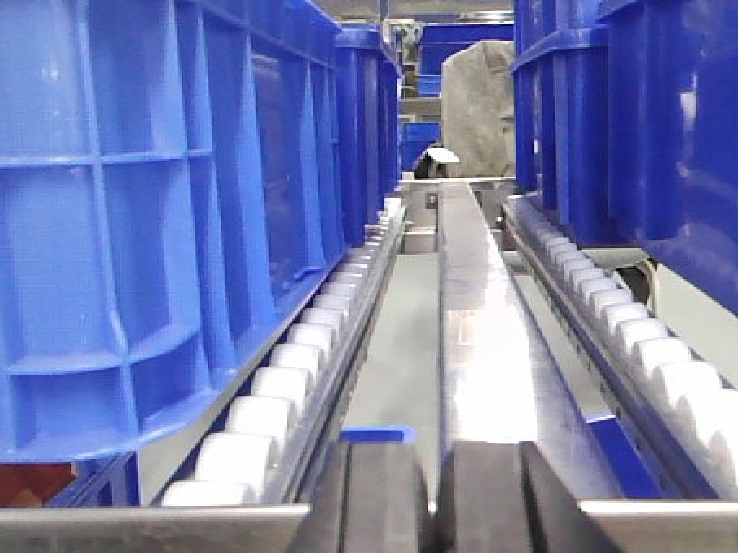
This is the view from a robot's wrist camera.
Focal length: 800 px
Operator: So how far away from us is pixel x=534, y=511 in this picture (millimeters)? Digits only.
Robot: 88
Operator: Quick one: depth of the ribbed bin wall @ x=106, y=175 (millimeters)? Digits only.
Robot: 231
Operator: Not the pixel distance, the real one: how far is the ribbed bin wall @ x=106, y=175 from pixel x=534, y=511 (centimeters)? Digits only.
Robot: 17.8
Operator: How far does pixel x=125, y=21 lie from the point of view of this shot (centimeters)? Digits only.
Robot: 23.7
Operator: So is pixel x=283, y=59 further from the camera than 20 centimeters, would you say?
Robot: Yes.
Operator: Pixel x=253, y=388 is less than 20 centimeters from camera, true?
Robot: No.
